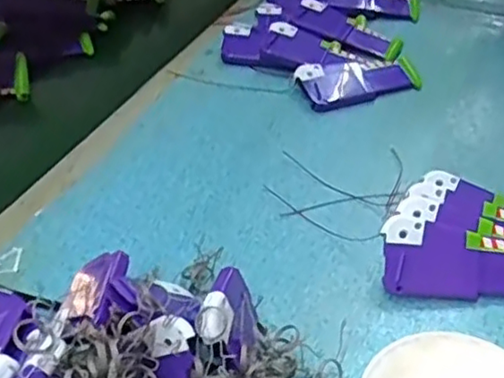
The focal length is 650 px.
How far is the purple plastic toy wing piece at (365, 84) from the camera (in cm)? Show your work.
Edges: (300, 88), (418, 75)
True size: about 11.5 cm
Size in the image = sqrt((418 - 300)^2 + (88 - 75)^2) = 119 px
Distance from the camera = focal length * true size / size in the image = 650 * 11.5 / 119 = 62.8 cm
